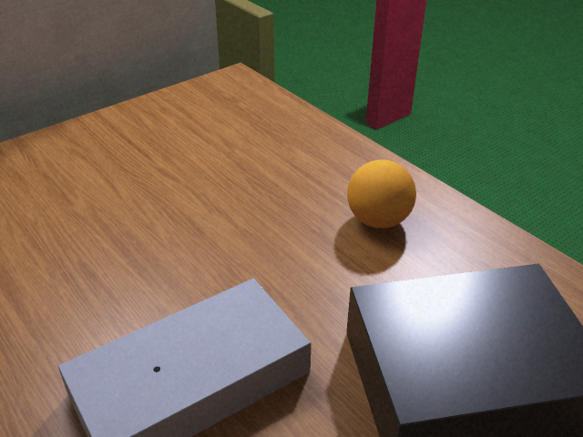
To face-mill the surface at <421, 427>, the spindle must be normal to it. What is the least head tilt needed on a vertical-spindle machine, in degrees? 89 deg
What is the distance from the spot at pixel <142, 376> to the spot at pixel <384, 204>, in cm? 27 cm
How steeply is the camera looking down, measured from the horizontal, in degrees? 39 deg
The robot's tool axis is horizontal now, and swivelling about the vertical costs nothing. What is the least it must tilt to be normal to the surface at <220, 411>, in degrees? 0 deg
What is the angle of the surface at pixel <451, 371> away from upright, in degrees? 90 deg
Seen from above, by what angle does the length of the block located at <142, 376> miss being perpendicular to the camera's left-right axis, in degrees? 56 deg
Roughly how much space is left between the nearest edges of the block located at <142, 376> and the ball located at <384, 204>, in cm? 13 cm
